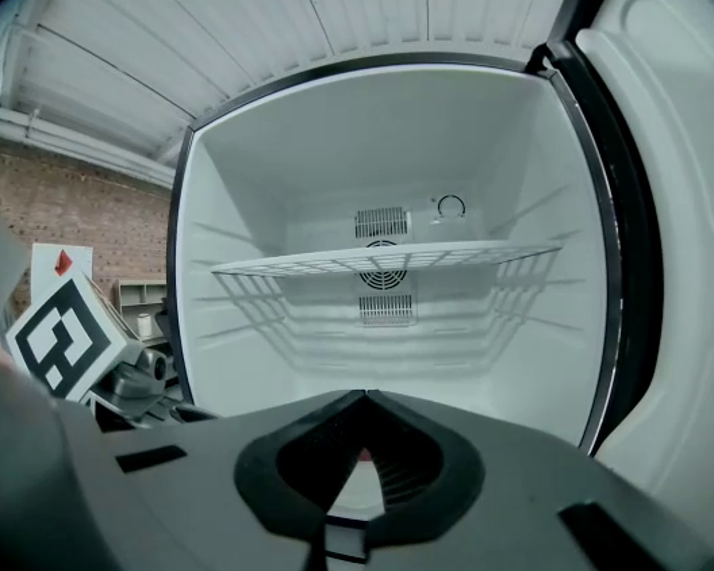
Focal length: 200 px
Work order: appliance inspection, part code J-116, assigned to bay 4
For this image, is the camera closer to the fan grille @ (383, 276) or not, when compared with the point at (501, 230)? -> no
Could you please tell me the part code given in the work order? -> The part code is J-116.
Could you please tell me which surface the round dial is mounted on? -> The fridge's back wall
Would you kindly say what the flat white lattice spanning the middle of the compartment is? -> It is a wire shelf.
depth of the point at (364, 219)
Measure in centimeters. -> 33.9 cm
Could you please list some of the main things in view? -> Open fridge, wire shelf, gripper, black-and-white marker, brick wall
